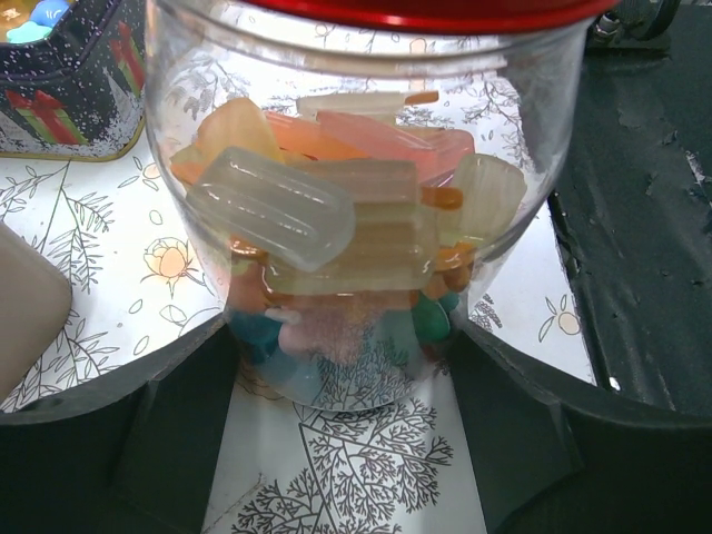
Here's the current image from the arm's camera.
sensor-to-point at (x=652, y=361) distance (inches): 6.0
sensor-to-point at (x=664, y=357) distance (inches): 6.0
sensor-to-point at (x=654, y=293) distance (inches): 6.5
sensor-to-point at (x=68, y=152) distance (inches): 7.4
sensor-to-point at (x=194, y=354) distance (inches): 4.1
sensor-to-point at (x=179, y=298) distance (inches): 6.3
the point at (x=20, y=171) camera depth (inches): 7.4
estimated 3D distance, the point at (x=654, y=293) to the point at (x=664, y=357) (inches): 1.0
